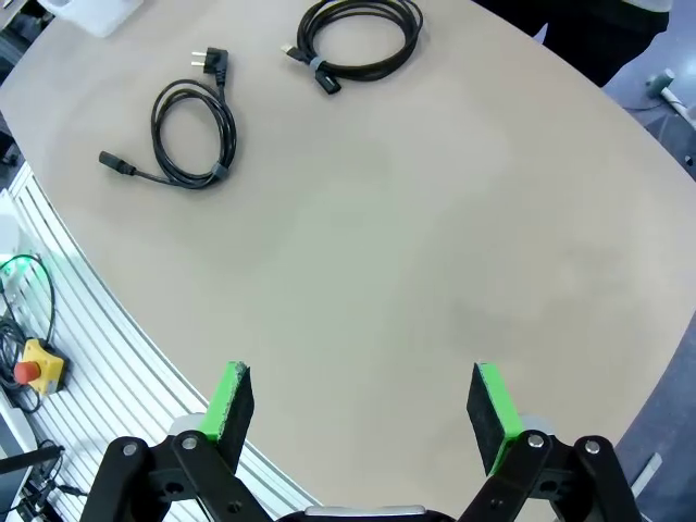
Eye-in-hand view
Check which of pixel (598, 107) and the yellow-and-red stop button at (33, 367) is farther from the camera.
yellow-and-red stop button at (33, 367)

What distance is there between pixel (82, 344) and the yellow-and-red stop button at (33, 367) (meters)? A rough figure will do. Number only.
0.11

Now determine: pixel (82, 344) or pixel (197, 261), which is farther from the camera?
pixel (82, 344)

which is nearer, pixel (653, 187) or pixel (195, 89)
pixel (653, 187)

